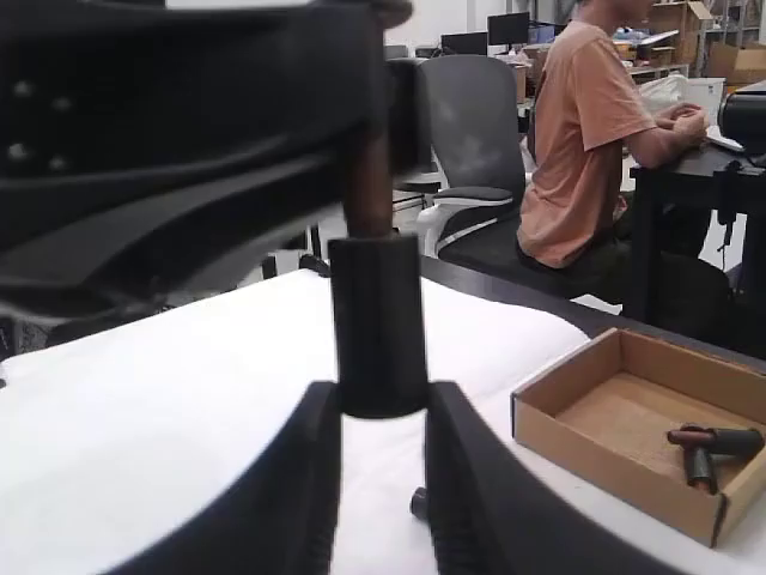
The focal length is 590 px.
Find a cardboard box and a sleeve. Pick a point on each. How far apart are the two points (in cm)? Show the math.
Cardboard box: pixel (737, 65), depth ~ 497.7 cm
Sleeve: pixel (613, 114), depth ~ 130.9 cm
Offset across the image ~ 280.8 cm
Depth offset = 497.7 - 130.9 = 366.8 cm
Distance = sqrt(offset across the image**2 + depth offset**2) = sqrt(280.8**2 + 366.8**2) = 461.9 cm
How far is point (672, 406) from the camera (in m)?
0.48
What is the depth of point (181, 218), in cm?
10.4
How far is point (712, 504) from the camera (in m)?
0.34
